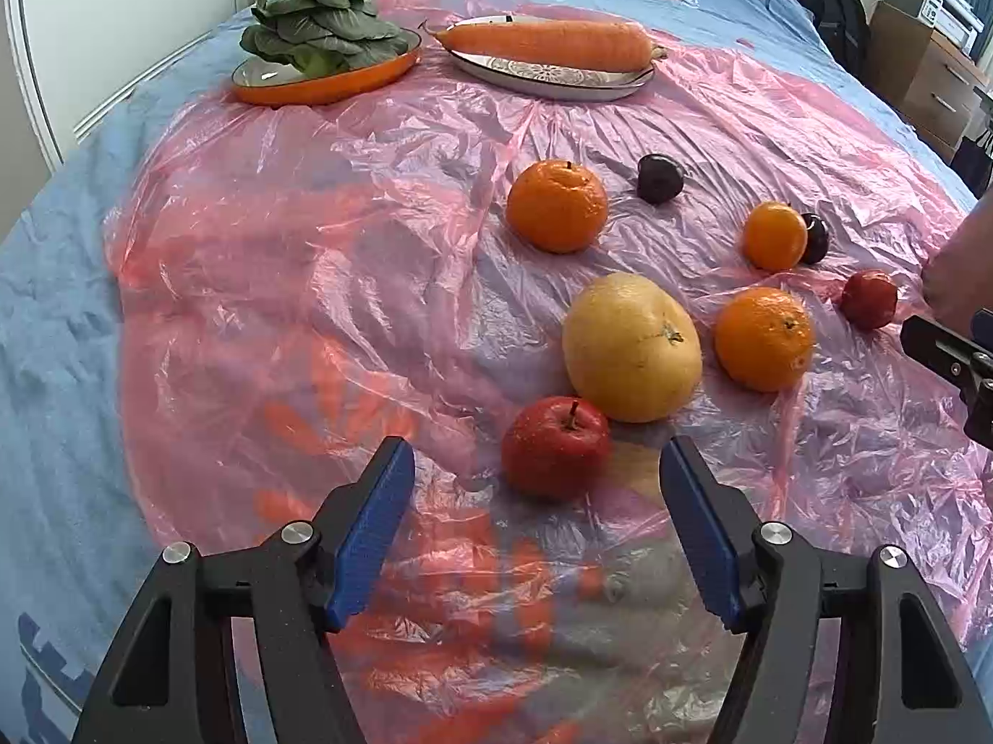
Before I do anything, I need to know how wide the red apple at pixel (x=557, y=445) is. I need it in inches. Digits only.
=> 1.2
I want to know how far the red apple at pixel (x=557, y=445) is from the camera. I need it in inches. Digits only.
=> 4.8
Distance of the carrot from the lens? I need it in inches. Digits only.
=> 12.3
